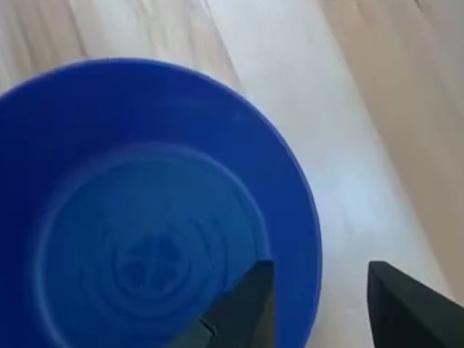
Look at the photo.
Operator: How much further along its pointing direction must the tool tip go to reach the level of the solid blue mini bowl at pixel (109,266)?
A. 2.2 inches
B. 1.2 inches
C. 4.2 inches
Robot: A.
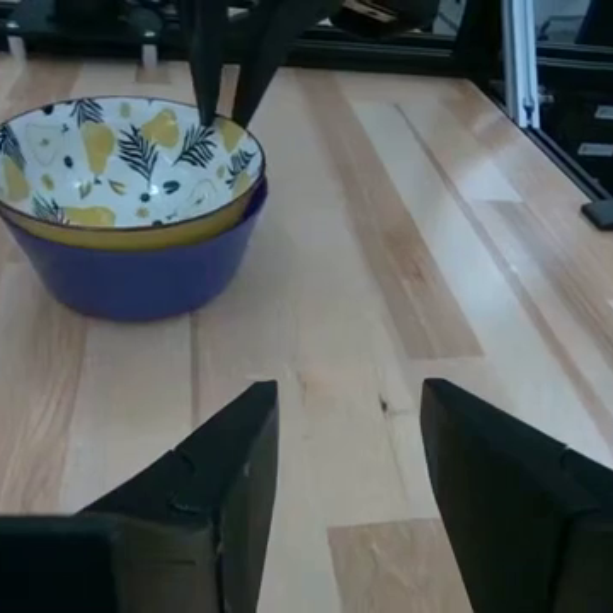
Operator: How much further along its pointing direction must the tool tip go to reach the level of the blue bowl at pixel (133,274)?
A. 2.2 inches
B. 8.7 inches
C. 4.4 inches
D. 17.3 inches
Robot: C.
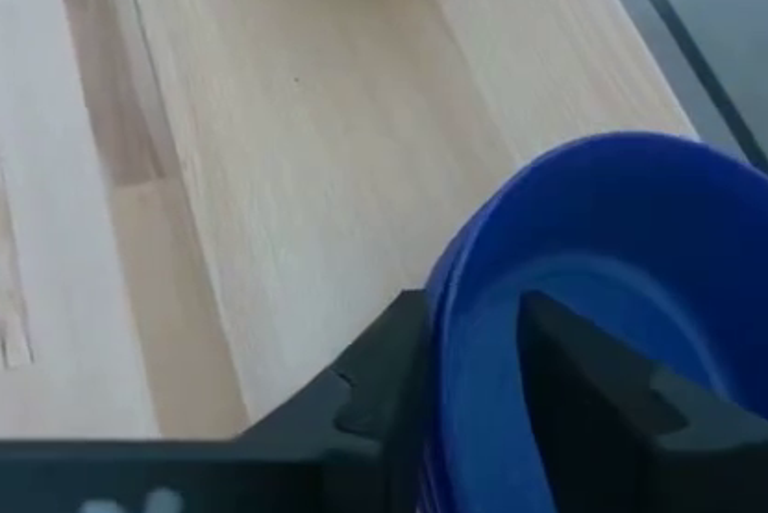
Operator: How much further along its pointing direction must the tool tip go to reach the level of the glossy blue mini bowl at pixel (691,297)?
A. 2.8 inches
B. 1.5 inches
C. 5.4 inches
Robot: B.
